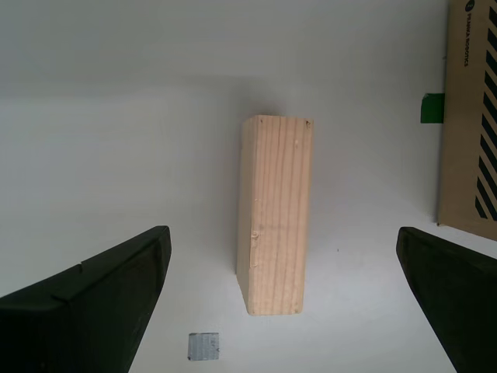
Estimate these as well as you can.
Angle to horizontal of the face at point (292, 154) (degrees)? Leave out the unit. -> 1
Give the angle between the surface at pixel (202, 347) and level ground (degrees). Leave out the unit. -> 1
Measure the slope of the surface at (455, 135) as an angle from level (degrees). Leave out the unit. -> 90
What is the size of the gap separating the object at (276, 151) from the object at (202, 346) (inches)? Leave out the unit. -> 2.3
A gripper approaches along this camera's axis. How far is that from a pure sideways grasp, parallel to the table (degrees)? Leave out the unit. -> 80
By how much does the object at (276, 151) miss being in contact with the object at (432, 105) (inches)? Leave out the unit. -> 5.0
